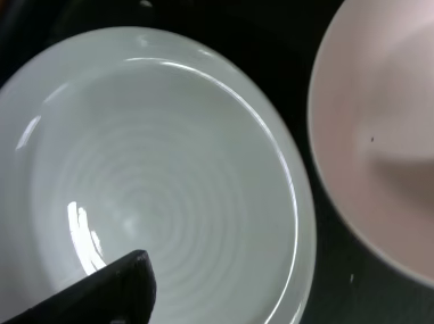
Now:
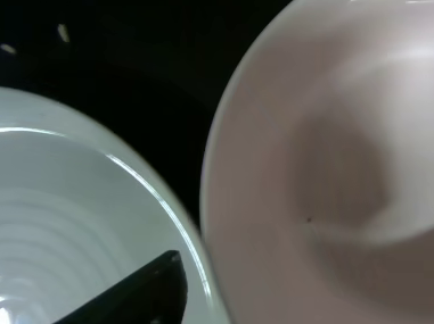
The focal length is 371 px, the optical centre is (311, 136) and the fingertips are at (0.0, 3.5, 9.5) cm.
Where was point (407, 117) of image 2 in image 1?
out of view
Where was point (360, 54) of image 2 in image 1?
[421, 10]
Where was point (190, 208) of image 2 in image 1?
[292, 129]
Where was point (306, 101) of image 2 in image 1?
[378, 46]
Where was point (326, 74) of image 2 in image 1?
[395, 25]
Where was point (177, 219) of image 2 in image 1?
[270, 133]
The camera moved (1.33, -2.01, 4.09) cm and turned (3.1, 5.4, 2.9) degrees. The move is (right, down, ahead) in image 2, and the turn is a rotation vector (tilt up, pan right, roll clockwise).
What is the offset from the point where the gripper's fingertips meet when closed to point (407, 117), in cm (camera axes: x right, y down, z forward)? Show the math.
Same point in image 1: out of view, so can't triangulate
Depth by eye: about 13.1 cm
Right of the camera = (x - centre x) * depth / focal length = (407 - 311) * 13.1 / 371 = 3.4 cm
Down from the camera = (y - centre y) * depth / focal length = (117 - 136) * 13.1 / 371 = -0.7 cm
From the fingertips = (right, down, depth) - fingertips = (3.4, -0.7, 13.1) - (0.0, 3.5, 9.5) = (3.4, -4.2, 3.6) cm
Between the fingers? no
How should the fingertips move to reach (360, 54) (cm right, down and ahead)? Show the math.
Same point in image 1: (421, 10)
Lens distortion: small
Without the rotation = (421, 10) rotated by (-3.1, -5.4, -2.9) degrees = (377, 30)
Shift in y = 30 - 54 = -24 px
Pixels from centre = 30 - 136 = -106 px
Depth = (focal length * move down - pixels from centre * move ahead) / shift = (371 * (-2.01) - (-106) * 4.09) / (-24) = (-745.71 - (-433.54)) / (-24) = -312.17 / (-24) = 13.0 cm
Right of the camera = (x - centre x) * depth / focal length = (360 - 311) * 13.0 / 371 = 1.7 cm
Down from the camera = (y - centre y) * depth / focal length = (54 - 136) * 13.0 / 371 = -2.9 cm
From the fingertips = (right, down, depth) - fingertips = (1.7, -2.9, 13.0) - (0.0, 3.5, 9.5) = (1.7, -6.4, 3.5) cm
Between the fingers? no
